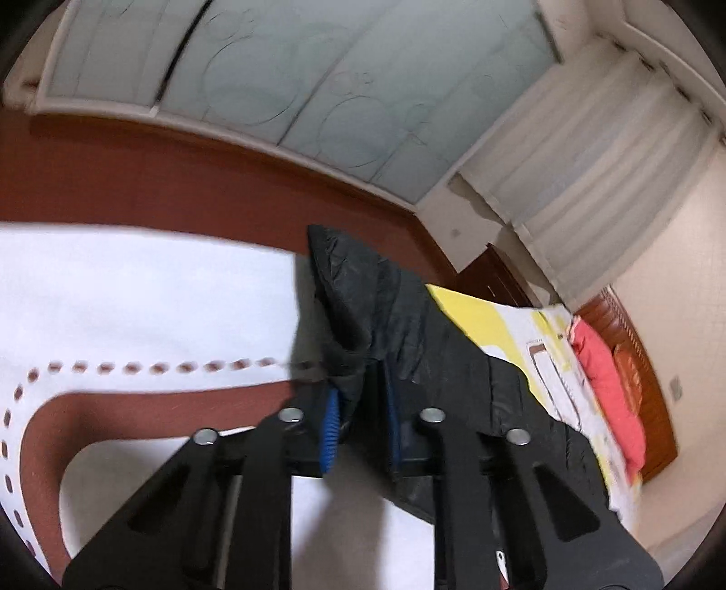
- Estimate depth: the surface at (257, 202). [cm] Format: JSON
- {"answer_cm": 115.4}
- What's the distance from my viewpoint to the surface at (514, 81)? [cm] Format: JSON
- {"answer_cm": 137.0}
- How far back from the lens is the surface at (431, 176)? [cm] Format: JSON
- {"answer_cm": 201.0}
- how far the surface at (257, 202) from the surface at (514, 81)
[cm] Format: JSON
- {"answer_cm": 196.2}
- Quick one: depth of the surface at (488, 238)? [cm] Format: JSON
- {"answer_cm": 182.5}
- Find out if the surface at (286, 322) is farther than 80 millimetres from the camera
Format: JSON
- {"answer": true}
